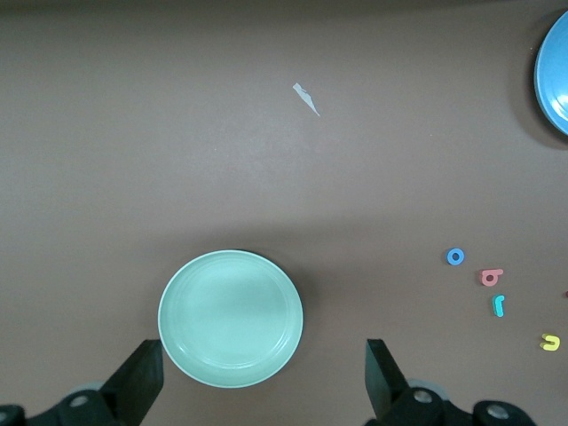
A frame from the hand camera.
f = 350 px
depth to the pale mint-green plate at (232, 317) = 49.3 cm.
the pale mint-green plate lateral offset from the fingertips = 6.9 cm left.
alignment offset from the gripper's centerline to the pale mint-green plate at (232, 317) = 6.9 cm left, 11.0 cm down.
